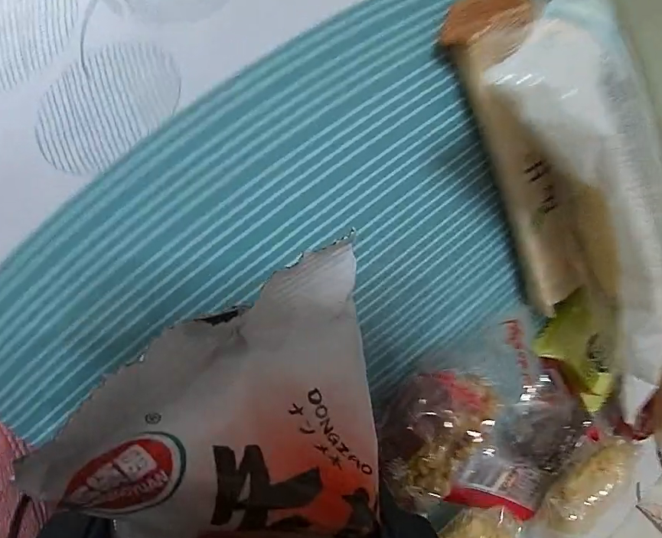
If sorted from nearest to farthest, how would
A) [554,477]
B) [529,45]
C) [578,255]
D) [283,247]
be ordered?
[529,45]
[283,247]
[578,255]
[554,477]

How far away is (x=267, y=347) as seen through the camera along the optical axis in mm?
93

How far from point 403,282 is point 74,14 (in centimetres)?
12.7

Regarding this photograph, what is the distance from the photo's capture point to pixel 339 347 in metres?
0.102

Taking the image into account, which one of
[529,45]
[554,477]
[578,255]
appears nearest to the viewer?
[529,45]

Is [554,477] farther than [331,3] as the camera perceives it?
Yes

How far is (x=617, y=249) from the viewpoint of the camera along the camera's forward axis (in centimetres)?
12.9

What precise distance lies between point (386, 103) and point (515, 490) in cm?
19.0

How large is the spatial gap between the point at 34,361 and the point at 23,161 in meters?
0.057

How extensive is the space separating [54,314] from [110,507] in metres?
0.066

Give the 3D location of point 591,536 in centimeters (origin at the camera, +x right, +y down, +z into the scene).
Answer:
(22.7, 19.6, 29.6)

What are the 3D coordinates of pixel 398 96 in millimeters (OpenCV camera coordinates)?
(23, -54, 140)

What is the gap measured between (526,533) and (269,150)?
26.2 cm

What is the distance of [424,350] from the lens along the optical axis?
0.166 meters

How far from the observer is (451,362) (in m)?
0.172

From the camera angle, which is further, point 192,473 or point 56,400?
point 56,400

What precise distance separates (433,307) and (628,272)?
2.77 inches

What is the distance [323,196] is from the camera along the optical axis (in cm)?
13.7

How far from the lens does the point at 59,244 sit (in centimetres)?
10.9

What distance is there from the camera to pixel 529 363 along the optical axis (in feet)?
0.574

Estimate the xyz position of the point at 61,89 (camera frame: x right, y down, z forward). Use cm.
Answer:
(-6.5, -5.0, 10.1)

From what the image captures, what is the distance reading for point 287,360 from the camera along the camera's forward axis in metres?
0.093

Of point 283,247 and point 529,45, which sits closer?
point 529,45
